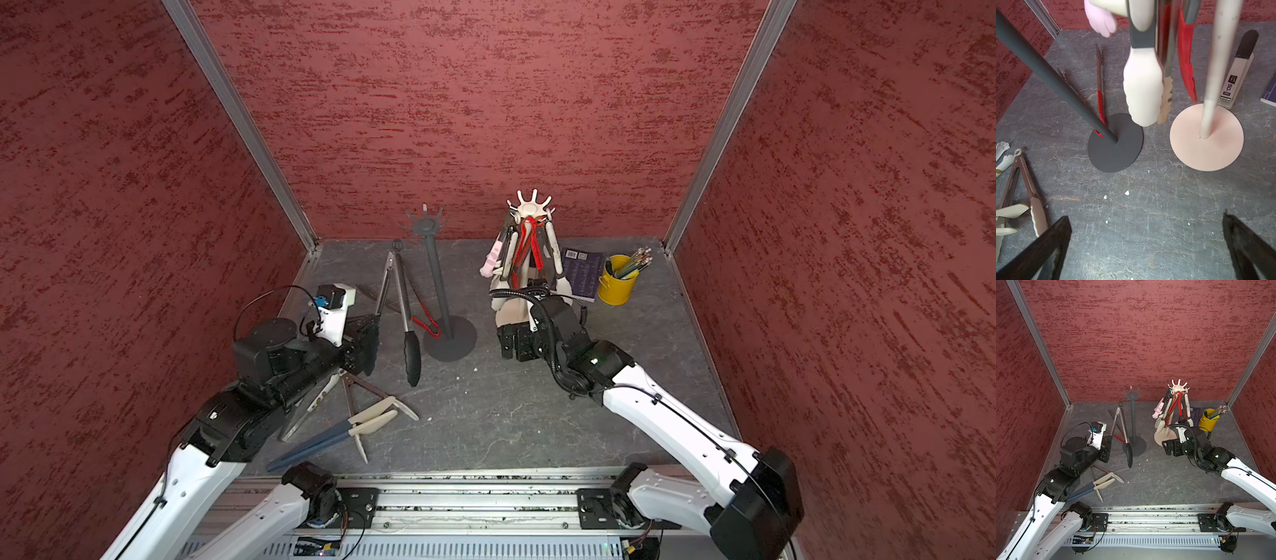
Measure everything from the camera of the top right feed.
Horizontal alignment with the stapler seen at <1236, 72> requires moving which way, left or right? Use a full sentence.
In this image, the stapler seen at <1236, 72> sits on the gripper's right.
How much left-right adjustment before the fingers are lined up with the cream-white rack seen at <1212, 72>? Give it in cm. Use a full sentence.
Lining my fingers up with the cream-white rack seen at <1212, 72> takes a sideways move of 7.0cm to the right.
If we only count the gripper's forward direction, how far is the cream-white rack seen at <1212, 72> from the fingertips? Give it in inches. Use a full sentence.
The axial distance from the jaws to the cream-white rack seen at <1212, 72> is 4.5in.
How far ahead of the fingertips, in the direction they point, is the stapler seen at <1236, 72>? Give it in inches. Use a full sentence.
Depth-wise, along the approach, the stapler seen at <1236, 72> lies in front of the fingers by 10.6in.
